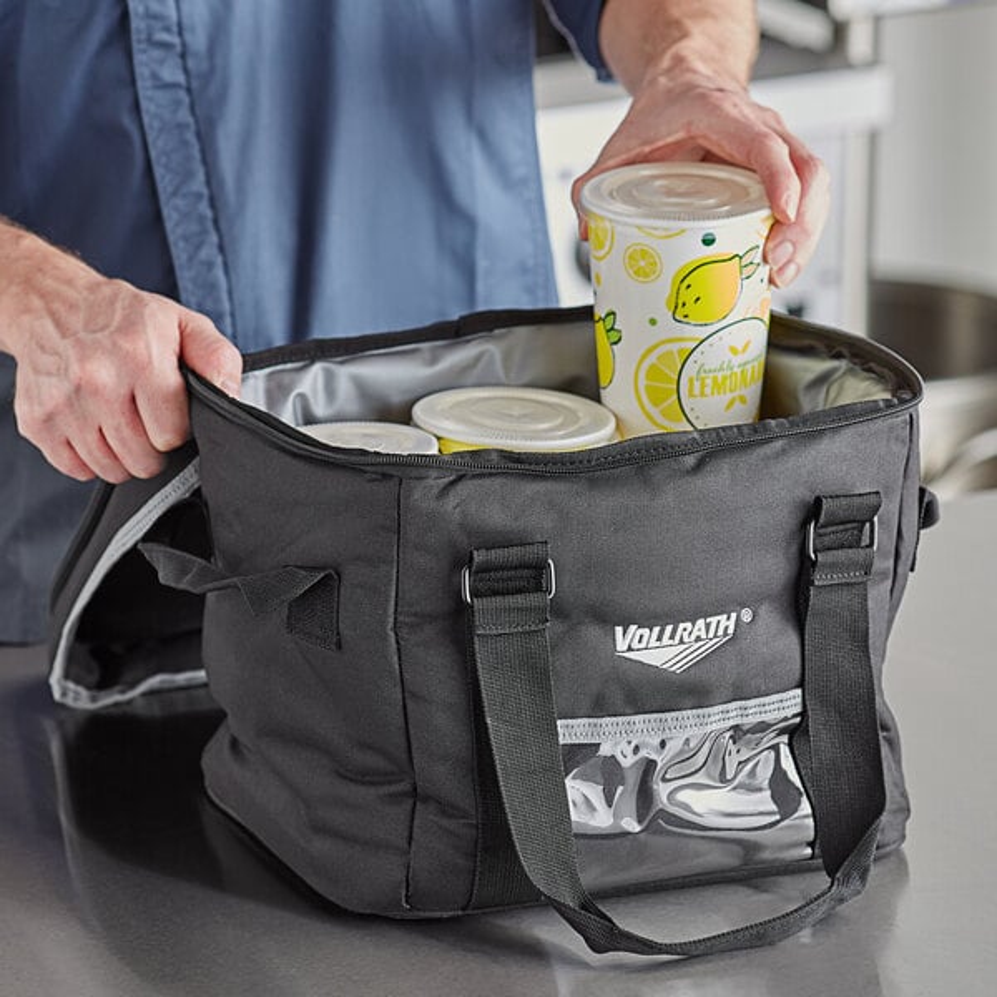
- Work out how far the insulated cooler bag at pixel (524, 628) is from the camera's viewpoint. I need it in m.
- 1.29 m, roughly.
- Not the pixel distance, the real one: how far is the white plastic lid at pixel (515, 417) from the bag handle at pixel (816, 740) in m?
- They're about 0.23 m apart.
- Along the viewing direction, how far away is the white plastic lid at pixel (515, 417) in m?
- Somewhere near 1.45 m.
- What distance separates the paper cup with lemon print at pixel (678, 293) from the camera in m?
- The depth is 1.41 m.
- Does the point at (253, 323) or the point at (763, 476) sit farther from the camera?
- Probably the point at (253, 323).
